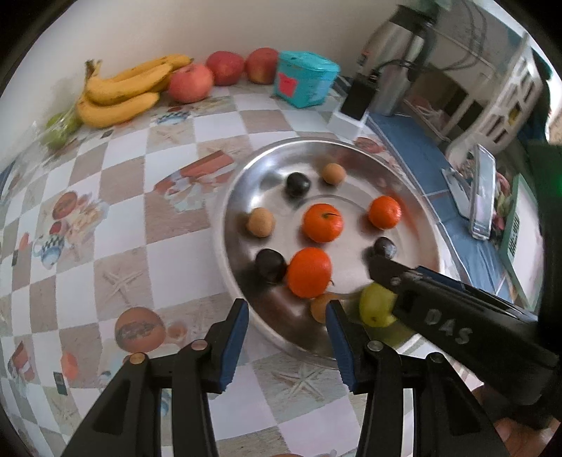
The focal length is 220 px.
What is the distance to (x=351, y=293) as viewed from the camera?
0.19 m

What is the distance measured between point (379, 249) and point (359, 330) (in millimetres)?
129

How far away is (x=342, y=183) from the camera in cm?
24.5

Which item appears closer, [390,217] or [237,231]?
[237,231]

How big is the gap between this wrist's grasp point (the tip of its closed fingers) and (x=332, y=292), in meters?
0.07

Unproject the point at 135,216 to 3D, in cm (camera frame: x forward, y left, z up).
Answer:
(18.1, 15.3, 3.1)

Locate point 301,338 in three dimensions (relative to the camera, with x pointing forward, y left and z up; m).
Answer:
(0.155, -0.013, -0.069)

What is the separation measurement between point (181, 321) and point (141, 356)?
0.315 ft

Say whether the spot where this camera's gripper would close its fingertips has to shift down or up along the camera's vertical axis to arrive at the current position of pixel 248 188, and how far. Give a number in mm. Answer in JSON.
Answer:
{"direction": "up", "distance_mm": 91}

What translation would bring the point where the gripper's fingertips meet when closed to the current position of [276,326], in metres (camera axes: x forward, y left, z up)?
(0.019, 0.005, -0.023)

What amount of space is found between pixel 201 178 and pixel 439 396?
25.2 centimetres

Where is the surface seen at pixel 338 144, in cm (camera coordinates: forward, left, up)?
(22.8, -6.3, 12.1)

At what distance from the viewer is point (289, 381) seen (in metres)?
0.15

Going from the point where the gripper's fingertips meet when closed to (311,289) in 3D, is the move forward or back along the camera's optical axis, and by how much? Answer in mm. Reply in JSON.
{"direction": "forward", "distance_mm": 30}

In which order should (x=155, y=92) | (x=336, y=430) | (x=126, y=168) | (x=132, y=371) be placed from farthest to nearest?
(x=155, y=92) > (x=126, y=168) > (x=336, y=430) > (x=132, y=371)

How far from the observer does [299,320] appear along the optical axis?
173mm

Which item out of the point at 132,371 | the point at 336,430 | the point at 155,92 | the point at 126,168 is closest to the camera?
the point at 132,371

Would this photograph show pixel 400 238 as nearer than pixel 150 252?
No

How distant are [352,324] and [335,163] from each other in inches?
7.99

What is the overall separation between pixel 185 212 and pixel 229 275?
0.09 m

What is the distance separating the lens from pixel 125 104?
20.8cm

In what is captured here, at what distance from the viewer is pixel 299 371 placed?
158 millimetres

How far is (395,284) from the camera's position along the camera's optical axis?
0.12 meters

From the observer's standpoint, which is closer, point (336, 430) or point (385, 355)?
point (385, 355)

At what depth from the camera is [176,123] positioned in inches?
9.43

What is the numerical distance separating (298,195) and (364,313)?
130mm

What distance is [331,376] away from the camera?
160mm
